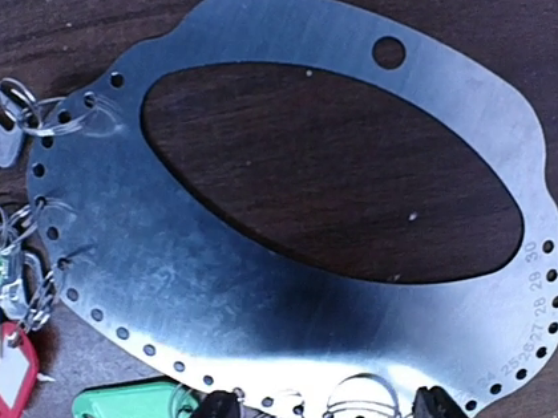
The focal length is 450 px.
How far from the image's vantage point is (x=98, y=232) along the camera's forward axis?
125 millimetres

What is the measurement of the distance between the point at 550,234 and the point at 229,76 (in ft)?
0.342

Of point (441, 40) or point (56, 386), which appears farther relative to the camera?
point (56, 386)

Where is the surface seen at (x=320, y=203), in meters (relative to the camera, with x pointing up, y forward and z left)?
(0.001, 0.121, -0.011)

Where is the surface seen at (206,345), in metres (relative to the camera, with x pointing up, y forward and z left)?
(-0.041, 0.129, 0.022)

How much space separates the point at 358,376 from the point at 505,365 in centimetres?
4.8

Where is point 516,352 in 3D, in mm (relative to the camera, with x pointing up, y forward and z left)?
(-47, 125, -74)

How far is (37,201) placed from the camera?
0.122 meters

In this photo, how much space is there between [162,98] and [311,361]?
86 mm

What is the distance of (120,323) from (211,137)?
63 mm

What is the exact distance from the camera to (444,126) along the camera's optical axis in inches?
4.54

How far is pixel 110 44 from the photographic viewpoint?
0.117m

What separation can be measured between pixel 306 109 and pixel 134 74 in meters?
0.048

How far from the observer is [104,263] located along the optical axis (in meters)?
0.126

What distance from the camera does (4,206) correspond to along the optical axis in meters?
0.128

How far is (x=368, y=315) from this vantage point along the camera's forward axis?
0.410 ft

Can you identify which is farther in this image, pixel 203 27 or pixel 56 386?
pixel 56 386

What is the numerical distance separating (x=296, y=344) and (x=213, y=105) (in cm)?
7.1

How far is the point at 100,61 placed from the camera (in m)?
0.118

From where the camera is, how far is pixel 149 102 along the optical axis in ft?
0.391
